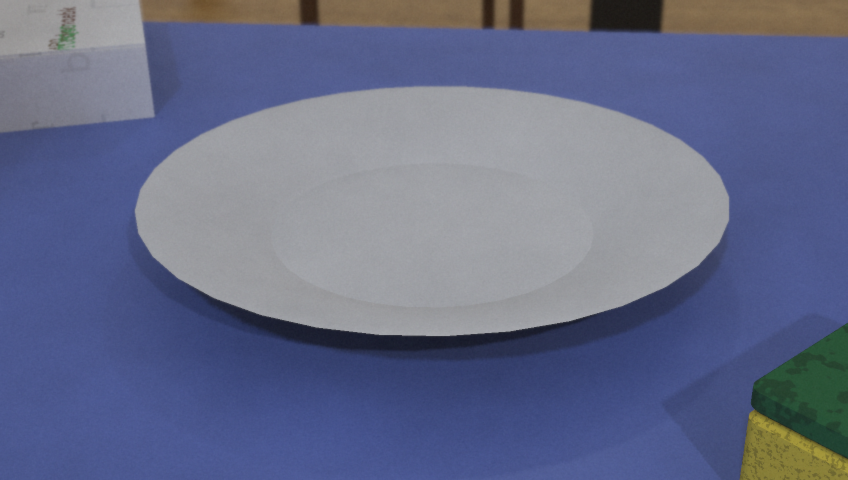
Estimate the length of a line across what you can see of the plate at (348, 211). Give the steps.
Real size ≈ 15.8 cm
Endpoints: (135, 211), (728, 211)
Apparent size = 728 − 135 = 593 px
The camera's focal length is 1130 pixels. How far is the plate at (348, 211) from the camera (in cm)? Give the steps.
Depth = focal length × real size / apparent size = 1130 × 15.8 / 593 = 30.1 cm
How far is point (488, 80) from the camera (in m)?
0.447
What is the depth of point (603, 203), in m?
0.329
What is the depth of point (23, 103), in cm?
40.1
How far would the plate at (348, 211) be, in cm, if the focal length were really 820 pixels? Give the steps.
Depth = focal length × real size / apparent size = 820 × 15.8 / 593 = 21.8 cm
